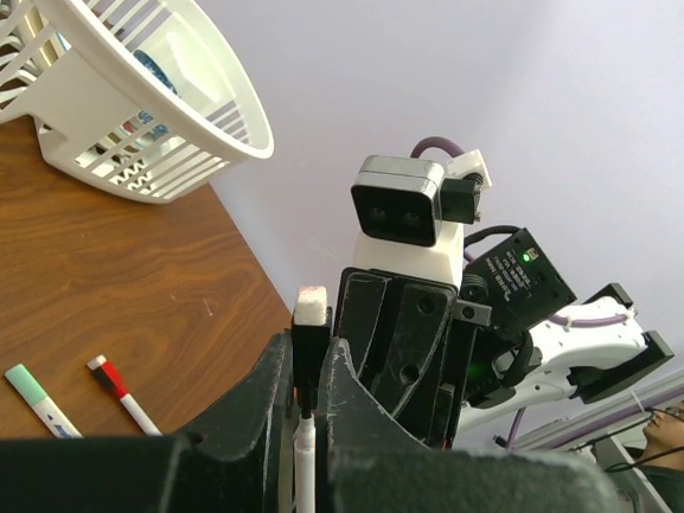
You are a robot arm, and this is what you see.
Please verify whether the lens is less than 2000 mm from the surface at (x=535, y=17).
Yep.
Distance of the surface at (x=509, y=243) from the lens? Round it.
Maybe 29 cm.
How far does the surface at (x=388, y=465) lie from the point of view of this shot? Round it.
It's about 3 cm away.
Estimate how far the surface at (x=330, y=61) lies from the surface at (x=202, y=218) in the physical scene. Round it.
Roughly 35 cm.
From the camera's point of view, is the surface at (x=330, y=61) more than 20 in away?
Yep.
